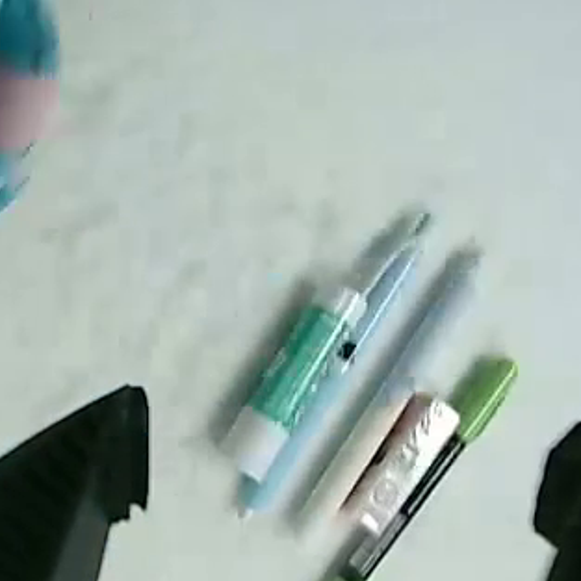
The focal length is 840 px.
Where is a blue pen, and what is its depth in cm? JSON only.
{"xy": [258, 492], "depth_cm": 33.4}
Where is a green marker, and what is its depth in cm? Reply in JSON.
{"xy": [481, 394], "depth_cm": 35.8}
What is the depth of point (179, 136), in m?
0.332
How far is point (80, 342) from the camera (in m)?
0.316
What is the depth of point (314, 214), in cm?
34.8
